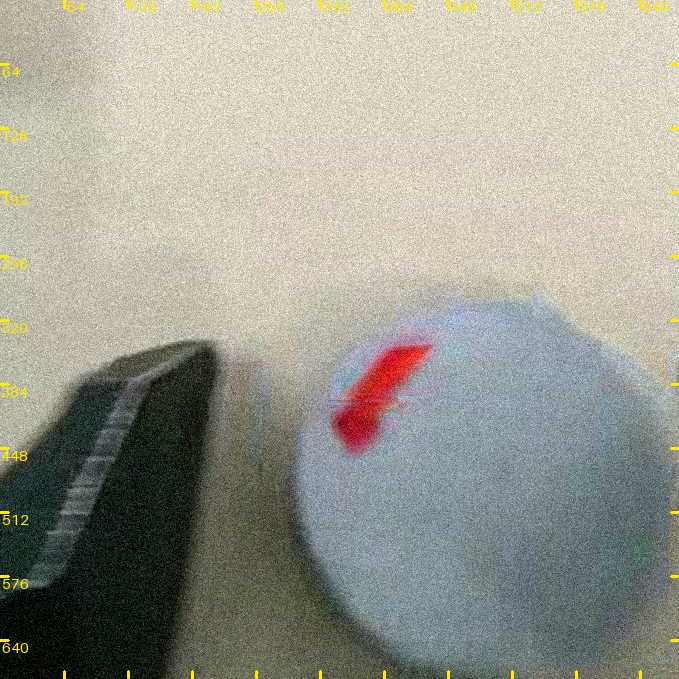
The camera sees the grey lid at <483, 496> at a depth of 9.4 cm.
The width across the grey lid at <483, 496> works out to 4.4 cm.
